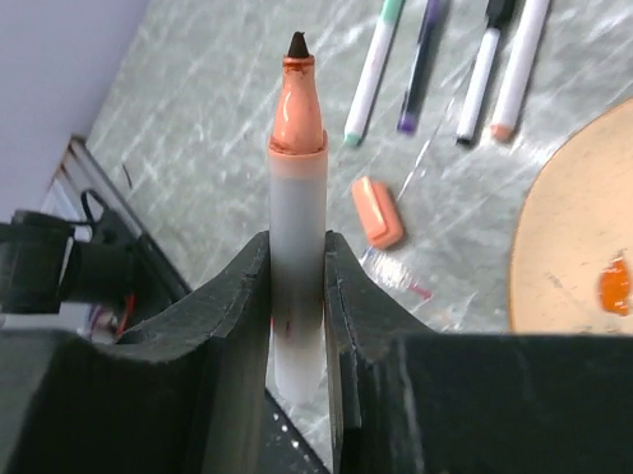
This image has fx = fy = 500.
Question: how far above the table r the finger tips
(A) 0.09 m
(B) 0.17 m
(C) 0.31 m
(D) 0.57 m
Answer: B

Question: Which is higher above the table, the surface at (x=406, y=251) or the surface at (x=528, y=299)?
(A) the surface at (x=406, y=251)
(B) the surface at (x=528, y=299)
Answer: B

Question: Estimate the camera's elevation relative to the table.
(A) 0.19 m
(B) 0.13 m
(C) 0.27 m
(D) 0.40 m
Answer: C

